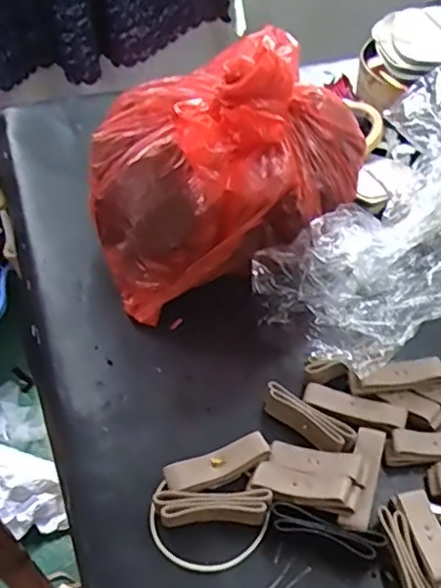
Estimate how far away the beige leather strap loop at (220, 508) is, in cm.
35.1
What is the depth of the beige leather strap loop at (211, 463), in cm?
37.1
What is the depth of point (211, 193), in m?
0.397
